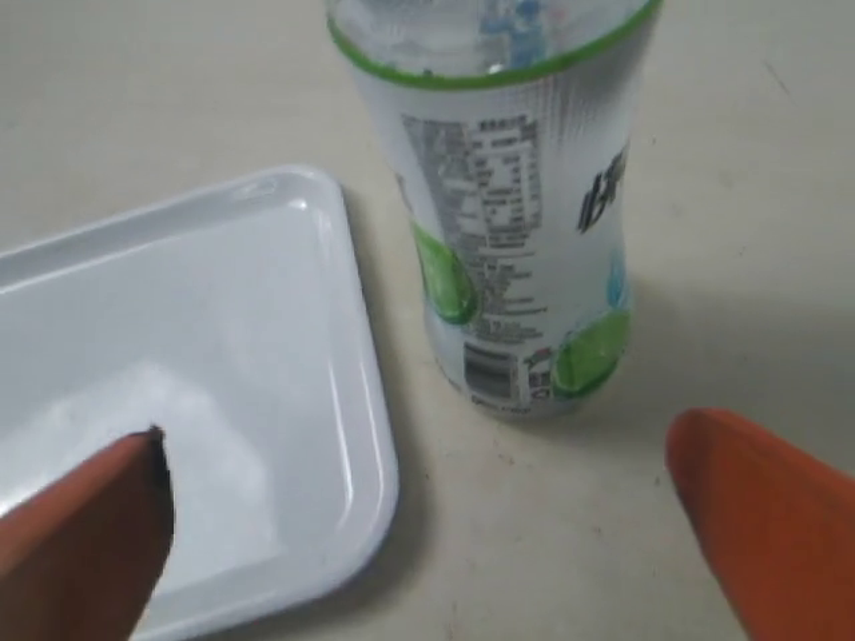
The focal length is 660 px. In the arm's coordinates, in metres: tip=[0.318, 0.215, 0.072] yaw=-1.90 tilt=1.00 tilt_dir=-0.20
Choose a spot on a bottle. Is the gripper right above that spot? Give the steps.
Bottle: pixel (500, 100)
Spot straight below the gripper: (485, 598)
Offset right in the image: about 0.018 m
Offset up in the image: about 0.059 m
Image right, in the arm's axes = (cos(yaw), sin(yaw)) = (cos(-1.90), sin(-1.90)) = (-0.323, -0.946)
Image up, in the arm's axes = (-sin(yaw), cos(yaw)) = (0.946, -0.323)
Move = offset right * image right + offset up * image up = 0.018 * (-0.323, -0.946) + 0.059 * (0.946, -0.323) = (0.050, -0.036) m
Goal = tip + move = (0.318, 0.215) + (0.050, -0.036) = (0.368, 0.179) m
Distance to move = sqrt(0.050^2 + (-0.036)^2) = 0.062 m
Lined up (within 0.02 m)? 0.062 >= 0.02, so no
